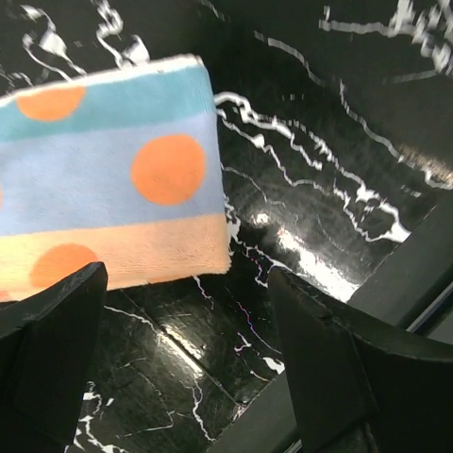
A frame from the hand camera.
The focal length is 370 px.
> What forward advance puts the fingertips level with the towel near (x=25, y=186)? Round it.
9 cm
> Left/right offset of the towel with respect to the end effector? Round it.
left: 10 cm
